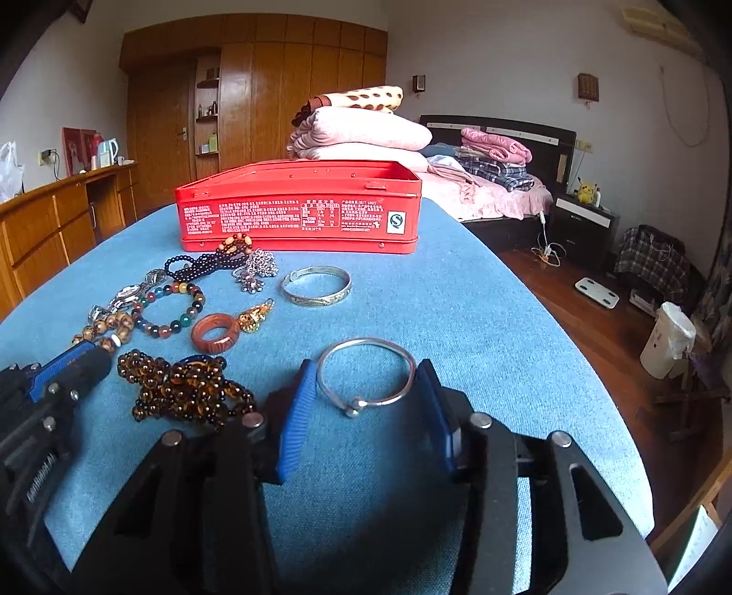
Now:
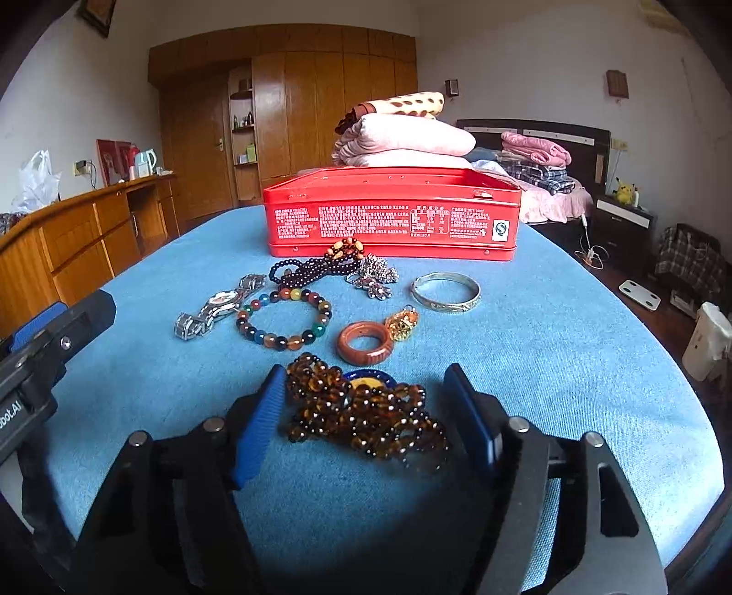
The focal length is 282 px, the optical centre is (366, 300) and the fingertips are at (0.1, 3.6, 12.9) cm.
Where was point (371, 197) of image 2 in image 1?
[265, 193]
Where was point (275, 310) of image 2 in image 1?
[165, 302]
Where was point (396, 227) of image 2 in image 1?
[288, 222]
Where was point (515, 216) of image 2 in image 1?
[414, 208]
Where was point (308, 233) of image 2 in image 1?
[211, 229]
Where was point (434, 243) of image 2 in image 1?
[326, 236]
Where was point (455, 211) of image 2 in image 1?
[345, 204]
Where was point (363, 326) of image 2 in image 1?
[216, 318]
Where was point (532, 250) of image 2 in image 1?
[443, 243]
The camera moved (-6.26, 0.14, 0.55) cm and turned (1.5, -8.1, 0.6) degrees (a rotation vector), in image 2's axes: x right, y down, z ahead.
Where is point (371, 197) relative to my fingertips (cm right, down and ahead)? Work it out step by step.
Same point in image 1: (265, 193)
Lens distortion: too large to triangulate
Depth ≈ 22.8 cm
Right of the camera ≈ 0.4 cm
Down from the camera ≈ -8.7 cm
Offset = (right, down, depth) − fingertips = (0.4, -8.7, 22.8) − (0.1, 3.6, 12.9) = (0.3, -12.3, 9.9) cm
Would the fingertips close on that exact spot? no
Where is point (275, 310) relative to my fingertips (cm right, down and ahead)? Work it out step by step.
Same point in image 1: (165, 302)
Lens distortion: too large to triangulate
Depth ≈ 18.3 cm
Right of the camera ≈ -6.1 cm
Down from the camera ≈ 0.7 cm
Offset = (right, down, depth) − fingertips = (-6.1, 0.7, 18.3) − (0.1, 3.6, 12.9) = (-6.2, -2.9, 5.4) cm
Would the fingertips close on that exact spot? no
